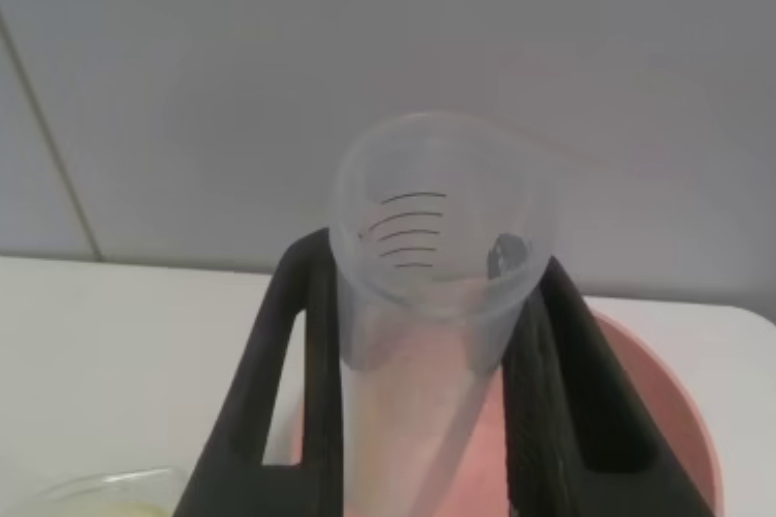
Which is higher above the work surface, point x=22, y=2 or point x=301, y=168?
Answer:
point x=22, y=2
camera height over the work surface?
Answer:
29.0 centimetres
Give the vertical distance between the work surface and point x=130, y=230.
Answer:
2.7 centimetres
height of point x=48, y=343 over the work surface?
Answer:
0.0 centimetres
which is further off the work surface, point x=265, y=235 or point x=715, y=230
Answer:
point x=715, y=230
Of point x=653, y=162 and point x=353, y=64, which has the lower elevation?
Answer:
point x=653, y=162
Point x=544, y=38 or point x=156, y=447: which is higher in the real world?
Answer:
point x=544, y=38
